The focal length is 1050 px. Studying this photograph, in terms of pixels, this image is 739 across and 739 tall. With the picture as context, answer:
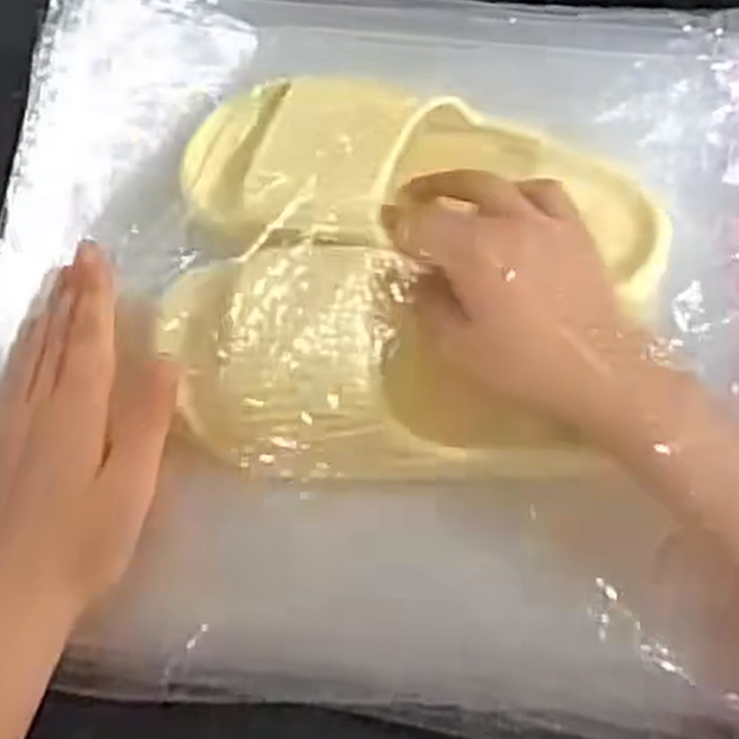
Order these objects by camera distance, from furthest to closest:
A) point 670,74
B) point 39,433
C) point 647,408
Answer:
1. point 670,74
2. point 39,433
3. point 647,408

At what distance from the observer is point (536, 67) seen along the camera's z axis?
543 mm

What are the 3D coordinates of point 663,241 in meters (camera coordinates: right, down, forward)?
(0.143, -0.063, 0.503)

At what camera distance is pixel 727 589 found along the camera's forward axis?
0.433 m

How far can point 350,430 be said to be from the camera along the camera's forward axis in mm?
463

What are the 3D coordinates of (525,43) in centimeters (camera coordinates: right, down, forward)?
(8.5, -17.6, 54.7)

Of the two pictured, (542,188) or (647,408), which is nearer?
(647,408)

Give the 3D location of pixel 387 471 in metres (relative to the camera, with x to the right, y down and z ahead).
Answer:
(0.009, 0.041, 0.466)

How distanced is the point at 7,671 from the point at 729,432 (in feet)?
0.968

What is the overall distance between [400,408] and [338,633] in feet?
0.335

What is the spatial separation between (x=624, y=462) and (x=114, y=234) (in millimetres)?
275

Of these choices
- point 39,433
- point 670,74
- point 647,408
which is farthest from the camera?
point 670,74

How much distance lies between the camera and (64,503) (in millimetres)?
457

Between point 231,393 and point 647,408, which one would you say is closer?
point 647,408

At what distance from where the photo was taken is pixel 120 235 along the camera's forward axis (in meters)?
0.537

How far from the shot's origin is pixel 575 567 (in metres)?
0.455

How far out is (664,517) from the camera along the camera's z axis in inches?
17.09

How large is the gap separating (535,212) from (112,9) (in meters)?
0.249

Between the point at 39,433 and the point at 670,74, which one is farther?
the point at 670,74

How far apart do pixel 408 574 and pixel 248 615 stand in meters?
0.071

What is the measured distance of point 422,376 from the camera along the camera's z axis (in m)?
0.454

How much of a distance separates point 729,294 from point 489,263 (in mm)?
133

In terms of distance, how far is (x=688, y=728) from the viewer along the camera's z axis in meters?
0.457
